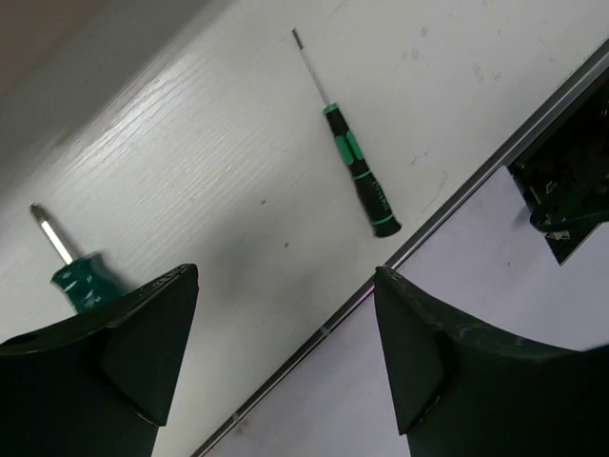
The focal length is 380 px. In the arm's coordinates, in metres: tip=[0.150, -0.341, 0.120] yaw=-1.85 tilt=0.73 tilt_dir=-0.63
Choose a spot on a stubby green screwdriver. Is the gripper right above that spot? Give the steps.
Stubby green screwdriver: at (76, 271)
Spot straight below the gripper: (242, 225)
Offset right in the picture ~ -0.098 m
Offset up in the picture ~ -0.019 m
Picture right, in the arm's axes = (cos(yaw), sin(yaw)) = (cos(-1.85), sin(-1.85)) = (-0.276, -0.961)
Picture up, in the arm's axes = (-sin(yaw), cos(yaw)) = (0.961, -0.276)
Move = offset right * picture right + offset up * picture up = -0.098 * (-0.276, -0.961) + (-0.019) * (0.961, -0.276) = (0.009, 0.099) m
Goal = tip + move = (0.150, -0.341) + (0.009, 0.099) = (0.159, -0.242) m
Distance to move = sqrt(0.009**2 + 0.099**2) = 0.099 m
Lined up (within 0.02 m)? 0.099 >= 0.02, so no
